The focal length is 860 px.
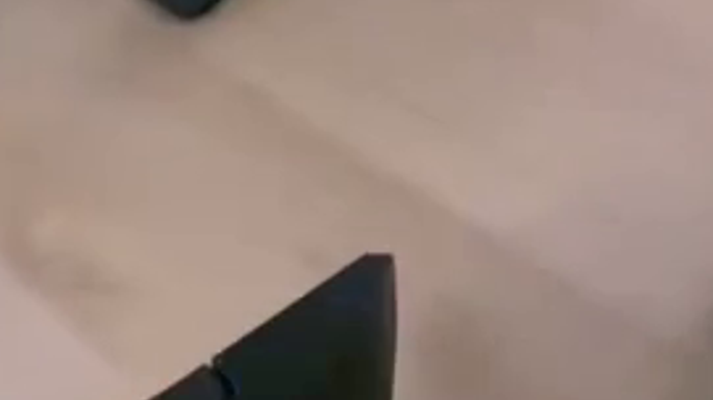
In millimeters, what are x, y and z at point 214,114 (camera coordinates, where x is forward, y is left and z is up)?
(144, 22, 14)

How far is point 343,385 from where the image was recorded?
0.081 meters

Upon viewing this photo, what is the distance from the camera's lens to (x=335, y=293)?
0.092 meters

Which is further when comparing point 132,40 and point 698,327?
point 132,40

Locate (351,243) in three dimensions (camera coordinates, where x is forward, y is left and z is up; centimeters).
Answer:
(13.0, 0.0, -0.6)

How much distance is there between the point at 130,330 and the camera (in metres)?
0.139

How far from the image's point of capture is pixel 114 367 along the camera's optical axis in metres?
0.140

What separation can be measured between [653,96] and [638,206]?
0.053 ft

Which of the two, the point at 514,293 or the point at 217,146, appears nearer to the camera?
the point at 514,293

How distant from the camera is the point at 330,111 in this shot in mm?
136

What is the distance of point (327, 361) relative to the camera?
3.04 inches

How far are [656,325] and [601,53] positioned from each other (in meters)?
0.040

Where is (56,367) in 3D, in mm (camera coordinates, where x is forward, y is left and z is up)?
(144, 46, -26)

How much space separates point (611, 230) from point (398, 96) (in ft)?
0.128

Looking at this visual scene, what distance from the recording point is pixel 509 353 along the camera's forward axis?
11.8cm

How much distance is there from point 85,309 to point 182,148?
0.096 ft

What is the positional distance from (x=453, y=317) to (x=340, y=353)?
1.79 inches

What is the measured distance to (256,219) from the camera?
0.449ft

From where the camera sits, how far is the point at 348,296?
91mm

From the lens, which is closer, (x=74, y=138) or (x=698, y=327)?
(x=698, y=327)
